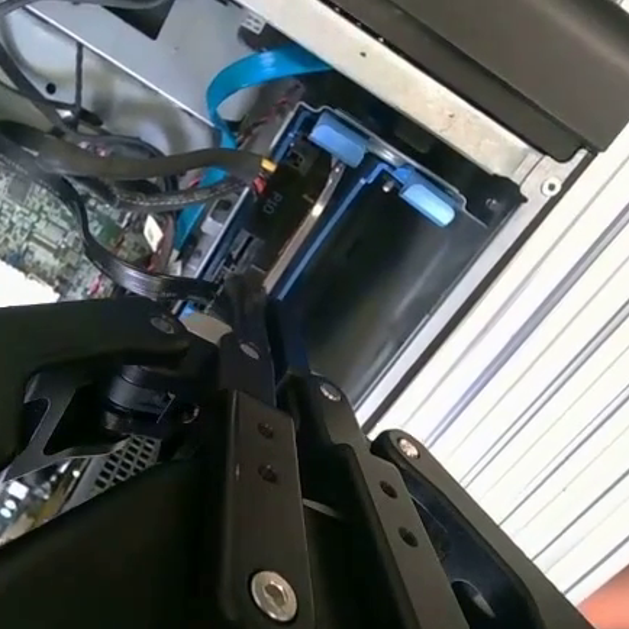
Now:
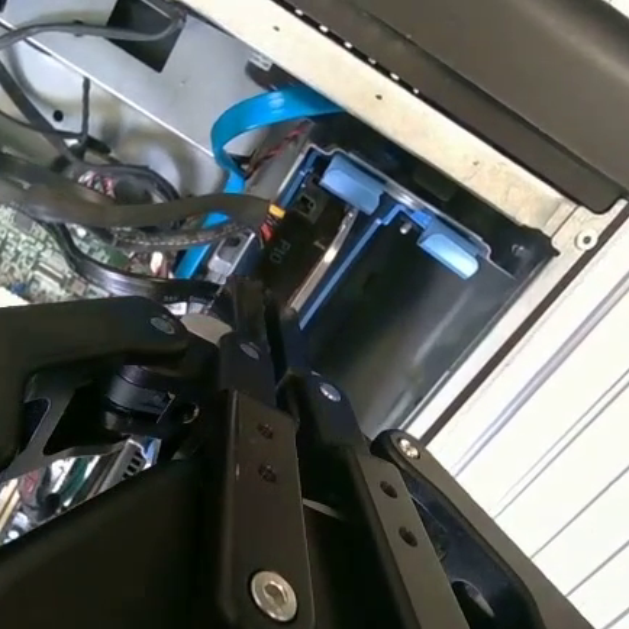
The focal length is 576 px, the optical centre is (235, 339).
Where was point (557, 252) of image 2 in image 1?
[525, 199]
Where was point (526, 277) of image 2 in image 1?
[498, 225]
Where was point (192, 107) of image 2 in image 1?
[184, 73]
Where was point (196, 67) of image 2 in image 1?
[189, 35]
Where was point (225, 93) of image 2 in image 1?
[217, 57]
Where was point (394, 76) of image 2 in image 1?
[378, 35]
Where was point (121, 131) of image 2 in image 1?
[113, 103]
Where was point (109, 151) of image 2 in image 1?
[101, 123]
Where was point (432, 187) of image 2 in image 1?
[412, 140]
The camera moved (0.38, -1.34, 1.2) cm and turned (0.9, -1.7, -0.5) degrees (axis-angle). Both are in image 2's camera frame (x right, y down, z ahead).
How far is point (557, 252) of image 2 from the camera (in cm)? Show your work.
Same point in image 1: (525, 199)
Lens distortion: small
Without the rotation = (525, 199) rotated by (-0.9, 1.7, 0.5) degrees = (547, 209)
Disparity in y = 209 − 252 = -43 px
Pixels from centre = 209 − 339 = -130 px
Depth = (focal length × move down − pixels from centre × move ahead) ÷ disparity = (576 × (-1.34) − (-130) × 1.2) ÷ (-43) = (-771.84 − (-156)) ÷ (-43) = -615.84 ÷ (-43) = 14.3 cm
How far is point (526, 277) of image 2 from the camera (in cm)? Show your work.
Same point in image 1: (498, 225)
Lens distortion: small
Without the rotation = (498, 225) rotated by (-0.9, 1.7, 0.5) degrees = (519, 235)
Disparity in y = 235 − 277 = -42 px
Pixels from centre = 235 − 339 = -104 px
Depth = (focal length × move down − pixels from centre × move ahead) ÷ disparity = (576 × (-1.34) − (-104) × 1.2) ÷ (-42) = (-771.84 − (-124.8)) ÷ (-42) = -647.04 ÷ (-42) = 15.4 cm
